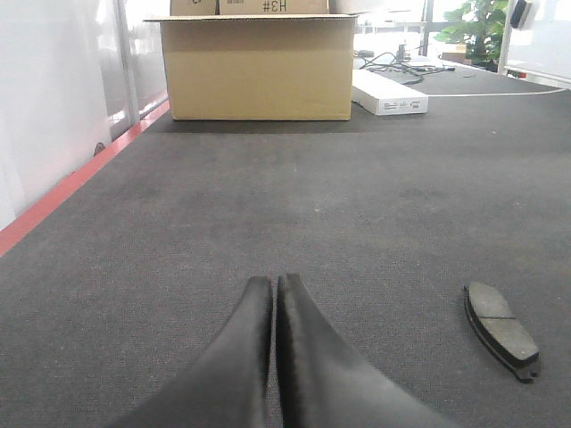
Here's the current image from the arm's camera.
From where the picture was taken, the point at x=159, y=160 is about 0.84 metres away.
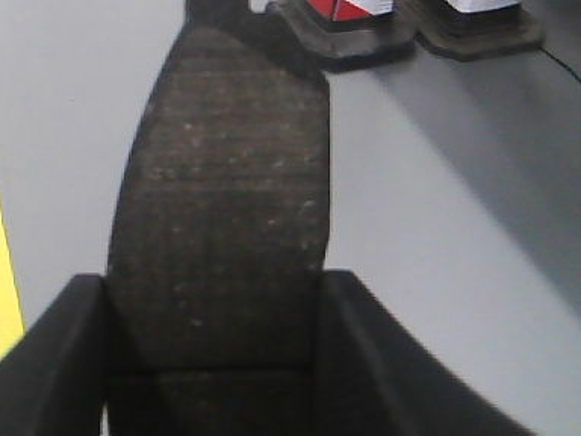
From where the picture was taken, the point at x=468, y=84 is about 1.97 metres away.
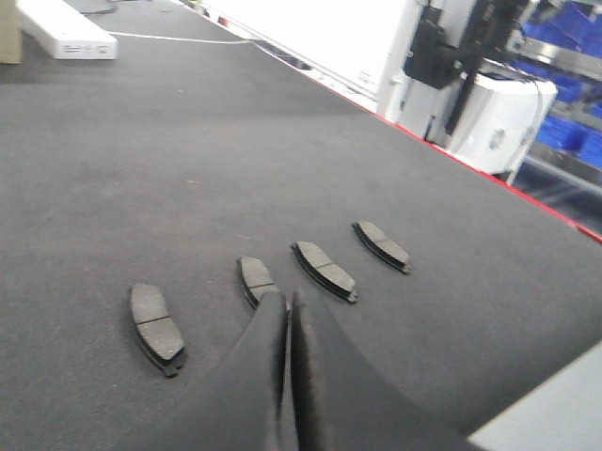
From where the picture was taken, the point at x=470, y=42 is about 1.56 metres away.
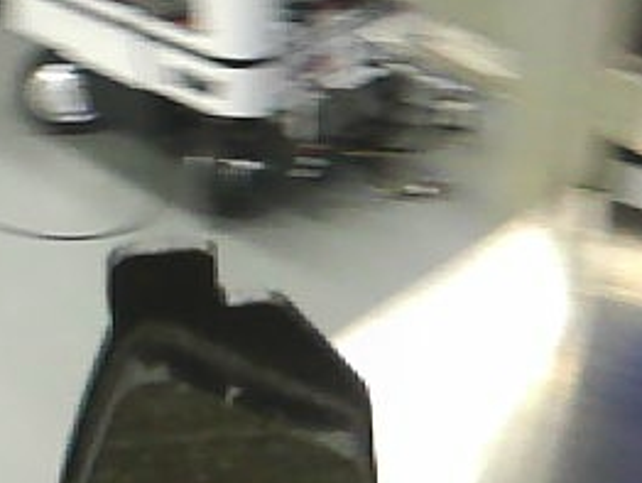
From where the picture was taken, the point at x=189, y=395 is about 0.11 metres away.
